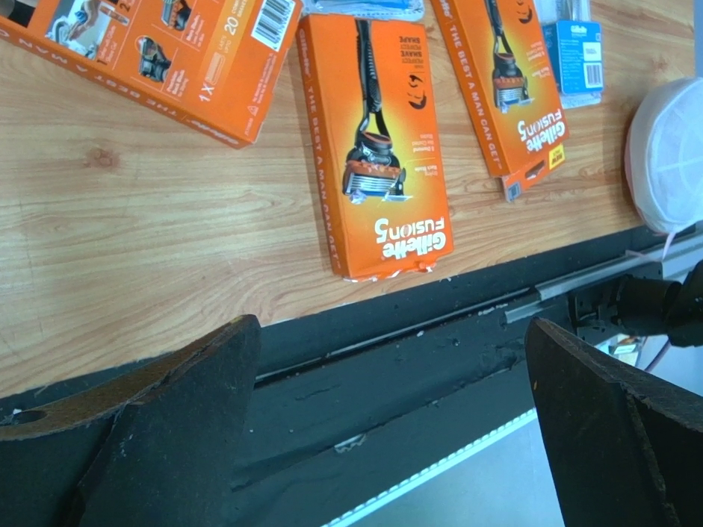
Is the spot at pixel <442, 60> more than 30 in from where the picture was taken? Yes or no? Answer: no
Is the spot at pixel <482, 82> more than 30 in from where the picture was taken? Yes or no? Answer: no
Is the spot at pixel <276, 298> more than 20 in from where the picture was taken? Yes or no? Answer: no
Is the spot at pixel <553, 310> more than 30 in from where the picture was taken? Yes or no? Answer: no
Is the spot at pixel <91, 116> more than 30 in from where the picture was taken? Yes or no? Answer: no
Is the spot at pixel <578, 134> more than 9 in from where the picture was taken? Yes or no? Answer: yes
